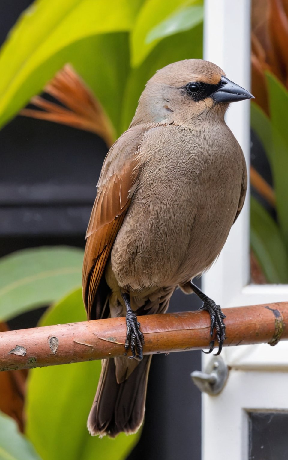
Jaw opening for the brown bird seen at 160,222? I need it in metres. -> Roughly 0.060 metres.
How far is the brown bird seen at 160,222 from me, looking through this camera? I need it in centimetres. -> Approximately 34.4 centimetres.
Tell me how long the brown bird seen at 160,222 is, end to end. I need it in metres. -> Estimated 0.170 metres.
